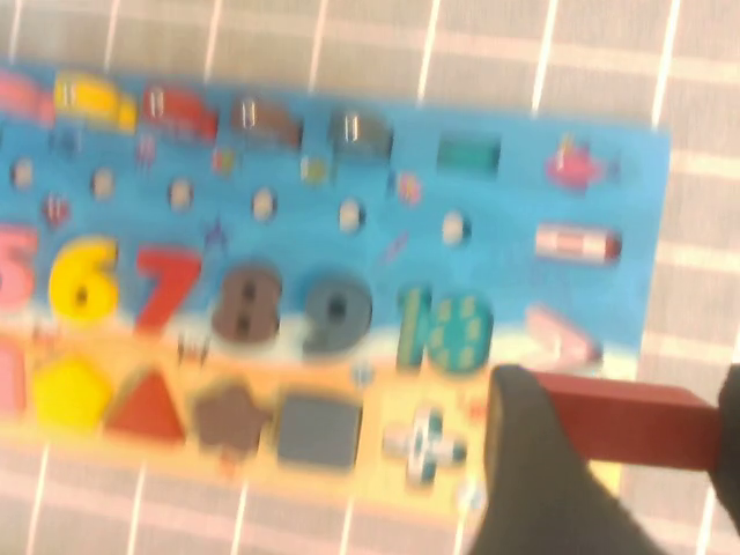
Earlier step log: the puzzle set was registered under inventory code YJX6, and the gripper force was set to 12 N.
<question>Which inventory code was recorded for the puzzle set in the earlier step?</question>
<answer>YJX6</answer>
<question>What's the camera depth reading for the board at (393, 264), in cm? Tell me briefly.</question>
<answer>Close to 30.6 cm.</answer>
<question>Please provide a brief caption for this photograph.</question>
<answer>Gripper above a colourful puzzle board</answer>
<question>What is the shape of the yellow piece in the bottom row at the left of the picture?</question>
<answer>The yellow piece is a pentagon.</answer>
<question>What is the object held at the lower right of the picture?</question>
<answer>It is a red block held between the dark fingers of the gripper.</answer>
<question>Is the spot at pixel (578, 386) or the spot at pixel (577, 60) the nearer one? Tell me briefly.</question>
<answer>It's the spot at pixel (578, 386).</answer>
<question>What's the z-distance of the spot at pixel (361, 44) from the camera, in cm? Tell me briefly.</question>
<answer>I'd estimate 31.3 cm.</answer>
